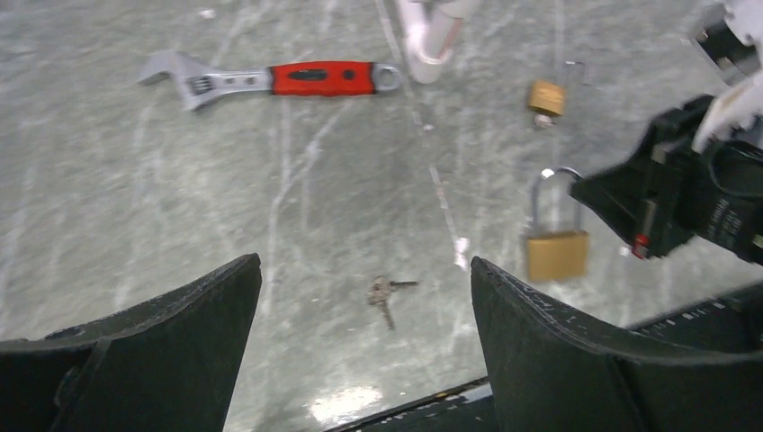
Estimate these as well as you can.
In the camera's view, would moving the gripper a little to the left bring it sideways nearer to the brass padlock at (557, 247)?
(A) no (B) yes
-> (A)
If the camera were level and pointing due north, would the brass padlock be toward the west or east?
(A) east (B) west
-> (A)
